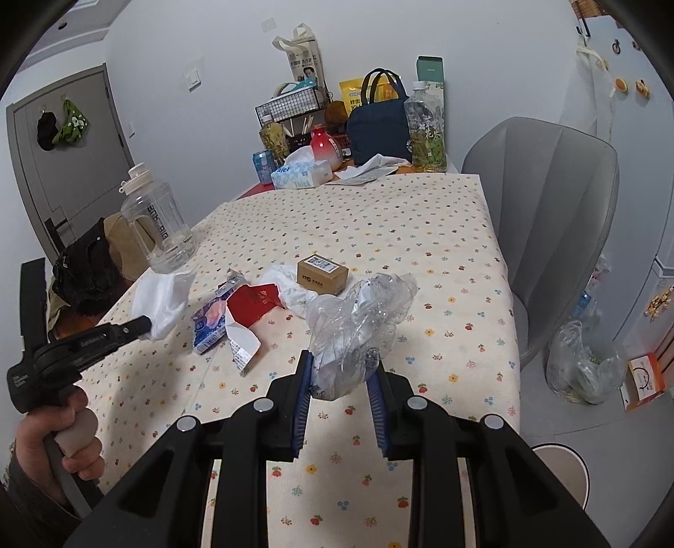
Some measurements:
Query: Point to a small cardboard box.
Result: column 322, row 276
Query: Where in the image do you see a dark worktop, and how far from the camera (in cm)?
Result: no dark worktop visible
